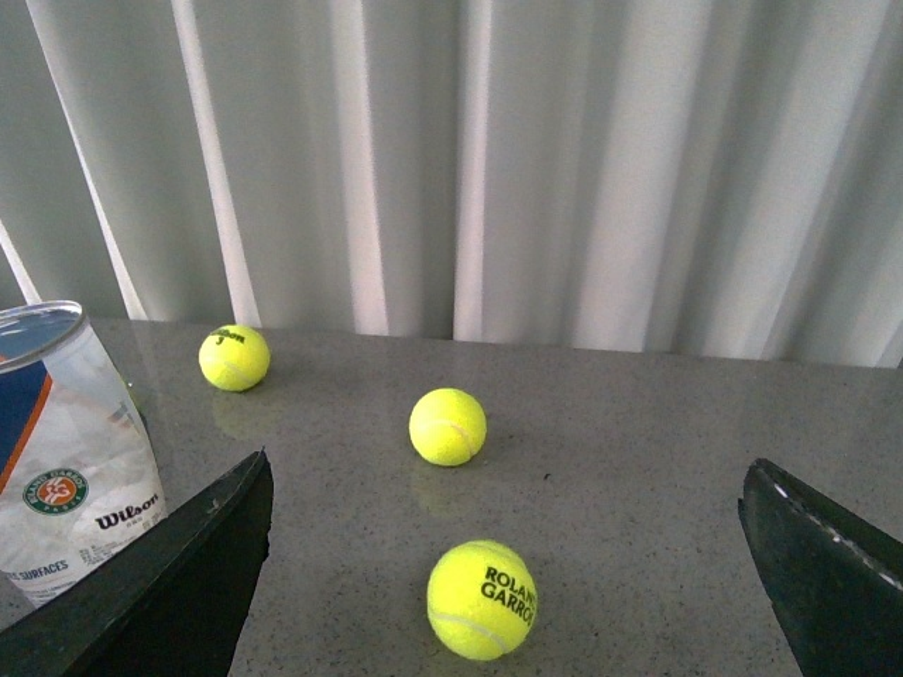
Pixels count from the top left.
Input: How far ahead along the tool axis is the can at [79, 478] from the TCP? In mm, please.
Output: 132 mm
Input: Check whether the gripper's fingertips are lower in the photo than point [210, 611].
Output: no
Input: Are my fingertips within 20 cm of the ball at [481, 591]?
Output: no
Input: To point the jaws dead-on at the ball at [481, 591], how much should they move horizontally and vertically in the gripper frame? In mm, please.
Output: 9 mm right / 213 mm down
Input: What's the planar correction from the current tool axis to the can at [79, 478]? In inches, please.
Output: 7.7 in left / 5.1 in down
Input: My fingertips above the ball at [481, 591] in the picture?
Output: yes
